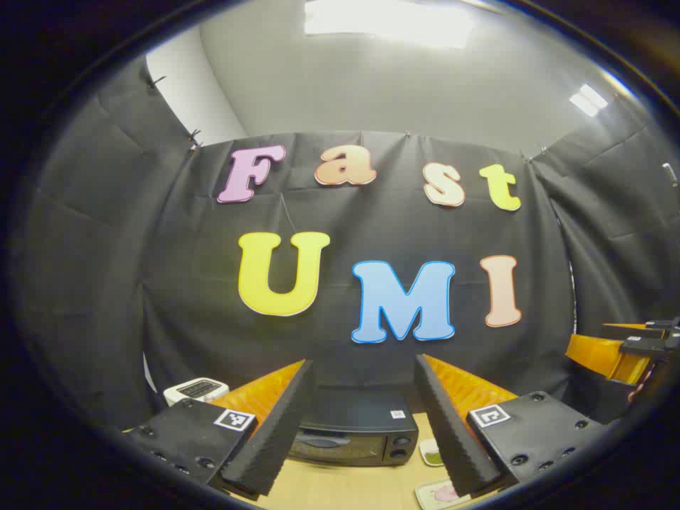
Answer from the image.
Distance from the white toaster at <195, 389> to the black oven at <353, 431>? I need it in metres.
0.502 m.
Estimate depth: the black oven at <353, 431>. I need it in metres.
0.327 m.
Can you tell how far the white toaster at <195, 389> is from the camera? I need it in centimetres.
47.0 cm.
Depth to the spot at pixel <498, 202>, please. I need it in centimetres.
79.9 cm.
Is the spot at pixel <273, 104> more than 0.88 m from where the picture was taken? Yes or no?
Yes.
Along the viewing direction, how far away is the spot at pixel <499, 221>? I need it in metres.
0.775 m.
